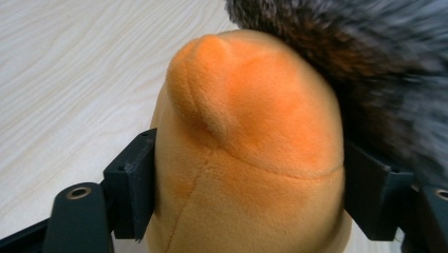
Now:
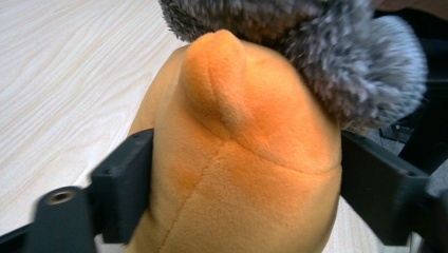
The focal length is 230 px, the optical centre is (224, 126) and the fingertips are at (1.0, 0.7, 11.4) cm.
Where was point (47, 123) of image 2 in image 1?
[80, 103]
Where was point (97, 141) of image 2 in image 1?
[130, 129]
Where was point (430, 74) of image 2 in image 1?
out of view
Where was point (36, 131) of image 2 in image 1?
[70, 110]
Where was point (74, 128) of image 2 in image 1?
[107, 111]
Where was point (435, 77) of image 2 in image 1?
out of view
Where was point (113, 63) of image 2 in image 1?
[145, 48]
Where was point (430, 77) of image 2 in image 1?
out of view
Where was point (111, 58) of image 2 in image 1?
[143, 42]
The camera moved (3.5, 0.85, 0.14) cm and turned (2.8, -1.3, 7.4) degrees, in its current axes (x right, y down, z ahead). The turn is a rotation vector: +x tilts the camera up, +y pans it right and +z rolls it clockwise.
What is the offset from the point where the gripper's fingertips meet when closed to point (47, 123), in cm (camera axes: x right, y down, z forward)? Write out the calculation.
Match in image 1: (80, 103)
Lens distortion: small
With the camera's turn undone = (80, 103) rotated by (-2.8, 1.3, -7.4) degrees = (86, 133)
Shift in x = 86 - 47 = 39 px
Pixels from centre = 86 - 224 = -138 px
Depth = (focal length × move right - pixels from centre × move ahead) / shift = (230 × 3.5 - (-138) × 0.14) / 39 = (805 - (-19.32)) / 39 = 824.32 / 39 = 21.1 cm
Right of the camera ≈ -16.4 cm
Down from the camera ≈ -0.3 cm
From the fingertips = (right, down, depth) - fingertips = (-16.4, -0.3, 21.1) - (1.0, 0.7, 11.4) = (-17.4, -1.0, 9.7) cm
Between the fingers? no
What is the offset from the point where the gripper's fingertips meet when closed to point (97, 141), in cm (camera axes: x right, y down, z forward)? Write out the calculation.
Match in image 1: (130, 129)
Lens distortion: small
With the camera's turn undone = (130, 129) rotated by (-2.8, 1.3, -7.4) degrees = (138, 152)
Shift in x = 138 - 97 = 41 px
Pixels from centre = 138 - 224 = -86 px
Depth = (focal length × move right - pixels from centre × move ahead) / shift = (230 × 3.5 - (-86) × 0.14) / 41 = (805 - (-12.04)) / 41 = 817.04 / 41 = 19.9 cm
Right of the camera = (x - centre x) × depth / focal length = (97 - 224) × 19.9 / 230 = -11.0 cm
Down from the camera = (y - centre y) × depth / focal length = (141 - 126) × 19.9 / 230 = 1.3 cm
From the fingertips = (right, down, depth) - fingertips = (-11.0, 1.3, 19.9) - (1.0, 0.7, 11.4) = (-12.0, 0.6, 8.5) cm
Between the fingers? no
